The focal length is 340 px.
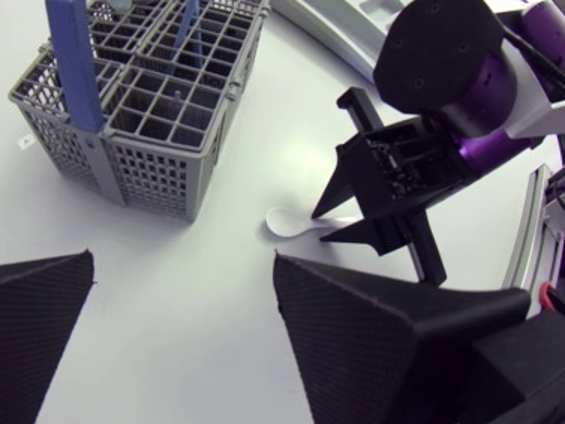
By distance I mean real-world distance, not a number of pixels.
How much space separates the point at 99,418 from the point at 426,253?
27.6 cm

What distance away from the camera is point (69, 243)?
25.1 centimetres

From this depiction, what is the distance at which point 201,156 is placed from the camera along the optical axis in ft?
0.596

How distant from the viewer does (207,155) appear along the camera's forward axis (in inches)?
7.55

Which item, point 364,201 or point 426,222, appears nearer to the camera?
point 364,201

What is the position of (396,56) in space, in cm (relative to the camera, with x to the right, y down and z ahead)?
(5.8, -7.0, 14.3)

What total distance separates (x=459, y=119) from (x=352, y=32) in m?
0.379

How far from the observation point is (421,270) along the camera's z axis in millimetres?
232

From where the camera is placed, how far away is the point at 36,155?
26.9 centimetres

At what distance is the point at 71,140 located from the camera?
19.7 centimetres

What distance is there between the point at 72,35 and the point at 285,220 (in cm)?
23.7

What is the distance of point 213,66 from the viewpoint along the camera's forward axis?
8.52 inches

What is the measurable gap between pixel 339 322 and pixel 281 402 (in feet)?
0.746

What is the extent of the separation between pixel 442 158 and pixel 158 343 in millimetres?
242

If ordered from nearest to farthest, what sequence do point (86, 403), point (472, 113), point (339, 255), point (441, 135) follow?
1. point (472, 113)
2. point (441, 135)
3. point (86, 403)
4. point (339, 255)

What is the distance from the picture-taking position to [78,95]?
0.475 feet

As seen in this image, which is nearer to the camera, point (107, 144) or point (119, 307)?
point (107, 144)

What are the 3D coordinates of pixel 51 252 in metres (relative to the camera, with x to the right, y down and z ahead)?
(-0.195, 0.041, 0.243)

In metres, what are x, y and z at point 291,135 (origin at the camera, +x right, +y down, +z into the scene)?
(0.011, -0.080, 0.353)

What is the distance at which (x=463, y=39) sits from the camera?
0.113 metres

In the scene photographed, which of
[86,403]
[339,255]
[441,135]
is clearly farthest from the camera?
[339,255]

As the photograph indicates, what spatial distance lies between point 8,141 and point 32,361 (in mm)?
324

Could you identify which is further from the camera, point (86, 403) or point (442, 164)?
point (86, 403)
